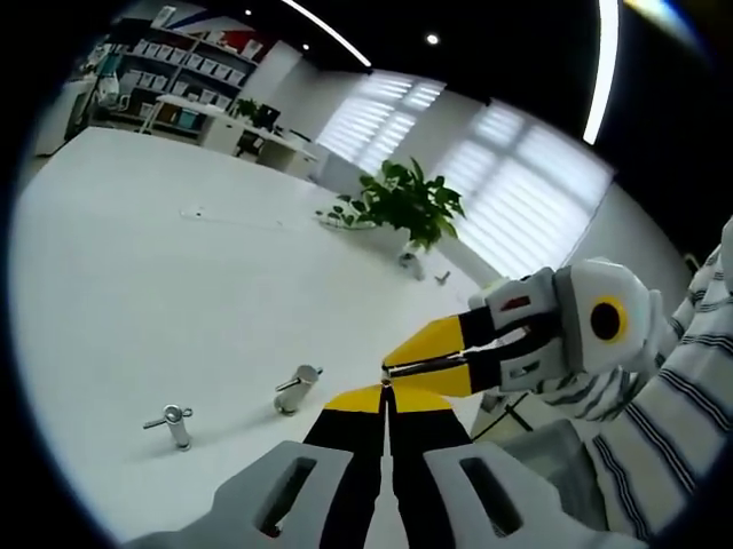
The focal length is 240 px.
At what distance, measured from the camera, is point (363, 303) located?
0.497 metres

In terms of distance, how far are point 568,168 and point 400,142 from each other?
6.981ft

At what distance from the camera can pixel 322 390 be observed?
25.8cm

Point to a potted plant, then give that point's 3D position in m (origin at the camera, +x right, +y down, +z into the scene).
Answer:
(400, 207), at (0.060, -0.257, 0.831)

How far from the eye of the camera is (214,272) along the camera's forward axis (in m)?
0.288

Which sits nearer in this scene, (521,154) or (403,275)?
(403,275)

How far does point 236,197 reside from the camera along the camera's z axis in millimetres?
515

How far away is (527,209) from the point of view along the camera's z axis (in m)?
2.091

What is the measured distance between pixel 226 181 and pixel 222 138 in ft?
7.270

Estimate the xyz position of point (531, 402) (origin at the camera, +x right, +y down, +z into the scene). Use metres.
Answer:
(1.503, 1.229, 1.899)

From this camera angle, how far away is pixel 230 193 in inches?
20.03

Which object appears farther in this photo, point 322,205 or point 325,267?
point 322,205

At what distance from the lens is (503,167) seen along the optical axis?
7.208 feet

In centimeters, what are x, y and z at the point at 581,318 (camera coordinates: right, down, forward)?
(12.4, 2.4, 11.4)

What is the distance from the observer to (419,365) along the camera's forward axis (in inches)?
5.35

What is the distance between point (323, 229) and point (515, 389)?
0.685 metres

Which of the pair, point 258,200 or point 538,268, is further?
point 538,268

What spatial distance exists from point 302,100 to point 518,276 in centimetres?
551.2
